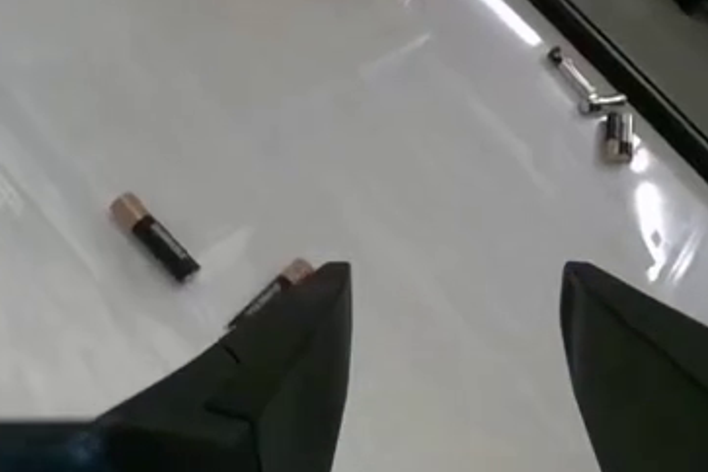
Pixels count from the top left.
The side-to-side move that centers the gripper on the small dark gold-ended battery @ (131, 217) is 12.0 centimeters left.
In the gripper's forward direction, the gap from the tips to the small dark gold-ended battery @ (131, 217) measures 13.5 centimeters.
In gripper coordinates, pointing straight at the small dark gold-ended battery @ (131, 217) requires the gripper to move down.
